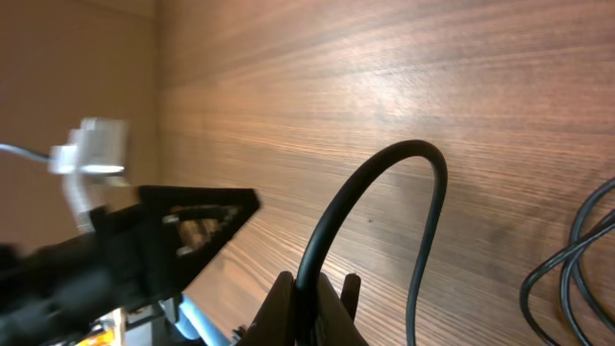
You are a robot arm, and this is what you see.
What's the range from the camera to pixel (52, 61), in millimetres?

About 650 mm from the camera.

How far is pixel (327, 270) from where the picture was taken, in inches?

Roughly 16.5 in from the viewpoint.

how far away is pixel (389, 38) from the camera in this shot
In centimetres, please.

That's 32.5 cm.

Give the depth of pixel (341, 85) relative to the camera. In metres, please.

Pixel (341, 85) sits about 0.374 m away.

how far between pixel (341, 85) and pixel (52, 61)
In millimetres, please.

Roughly 651 mm in a straight line.

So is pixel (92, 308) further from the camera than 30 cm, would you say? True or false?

false

